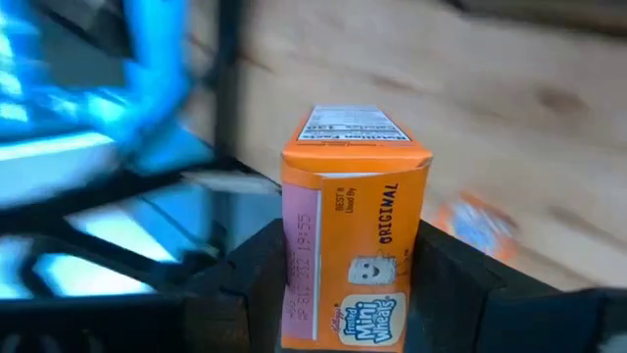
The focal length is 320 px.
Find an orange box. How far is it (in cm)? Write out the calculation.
Location: (355, 240)
Endpoints: (283, 227), (416, 230)
Size in the image = √((416 − 283)² + (230 − 227)²) = 133 px
Physical size ≈ 3.7 cm
Distance from the camera = focal length × physical size / size in the image = 320 × 3.7 / 133 = 8.9 cm
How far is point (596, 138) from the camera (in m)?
0.288
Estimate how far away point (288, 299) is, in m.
0.095
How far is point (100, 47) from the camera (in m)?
0.716
